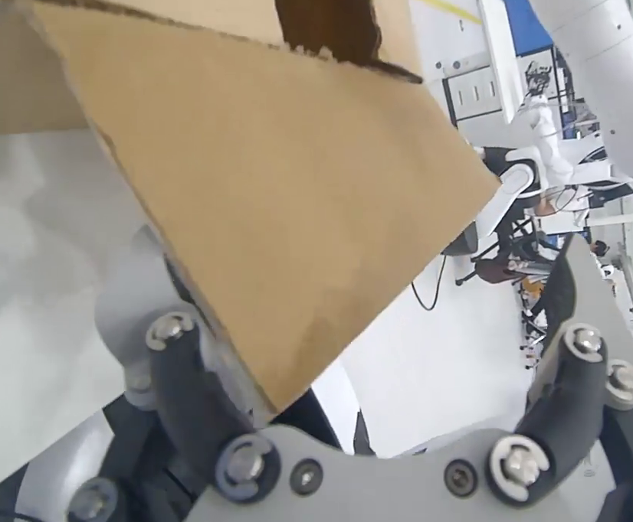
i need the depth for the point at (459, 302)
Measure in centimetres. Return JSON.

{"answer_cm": 273.9}

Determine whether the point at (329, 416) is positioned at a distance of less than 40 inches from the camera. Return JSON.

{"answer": true}

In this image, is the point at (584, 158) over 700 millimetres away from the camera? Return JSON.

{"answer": true}

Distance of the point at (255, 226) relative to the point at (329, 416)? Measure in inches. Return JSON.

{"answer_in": 31.3}

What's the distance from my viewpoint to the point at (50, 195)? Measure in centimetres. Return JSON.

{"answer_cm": 24.2}

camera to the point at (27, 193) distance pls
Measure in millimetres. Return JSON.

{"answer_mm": 233}

